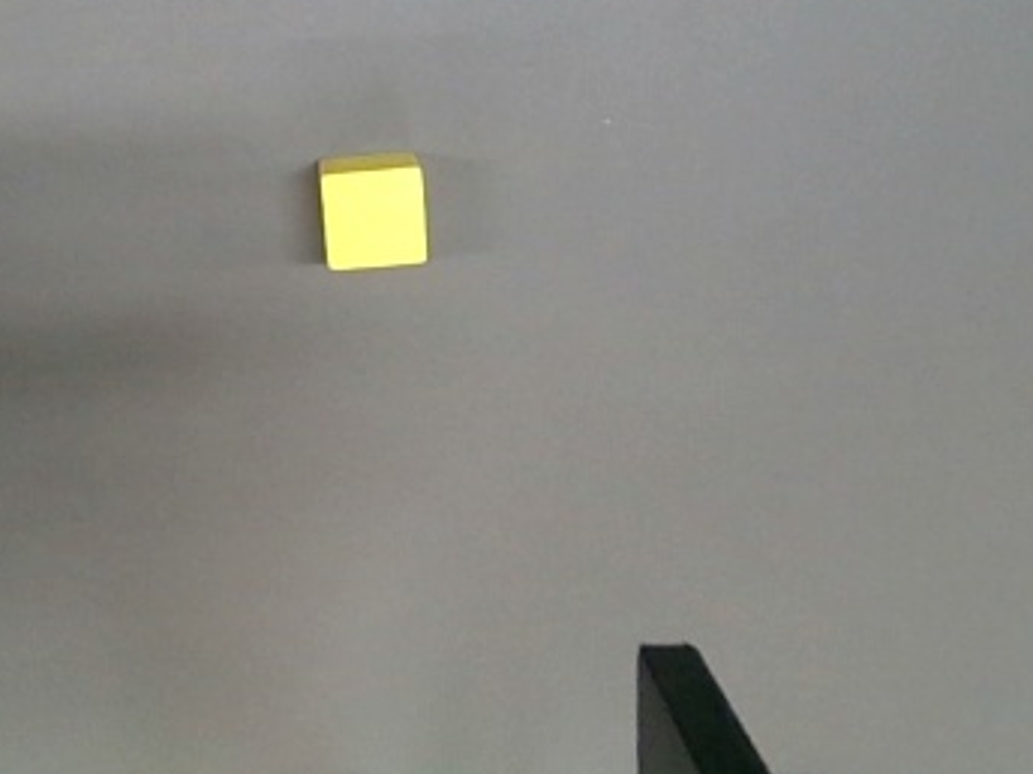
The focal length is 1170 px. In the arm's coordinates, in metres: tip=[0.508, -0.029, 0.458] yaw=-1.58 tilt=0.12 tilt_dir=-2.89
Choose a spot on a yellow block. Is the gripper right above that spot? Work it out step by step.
Yellow block: pixel (370, 196)
Going straight down, the gripper lands at: (316, 163)
Offset right in the picture: about 0.026 m
Offset up in the picture: about -0.010 m
Picture right, in the arm's axes = (cos(yaw), sin(yaw)) = (cos(-1.58), sin(-1.58)) = (-0.009, -1.000)
Picture up, in the arm's axes = (-sin(yaw), cos(yaw)) = (1.000, -0.009)
Move = offset right * picture right + offset up * picture up = 0.026 * (-0.009, -1.000) + (-0.010) * (1.000, -0.009) = (-0.010, -0.026) m
New position = tip + move = (0.508, -0.029) + (-0.010, -0.026) = (0.498, -0.055) m
Length of the move = sqrt((-0.010)^2 + (-0.026)^2) = 0.028 m
Lined up (within 0.02 m)? 0.028 >= 0.02, so no
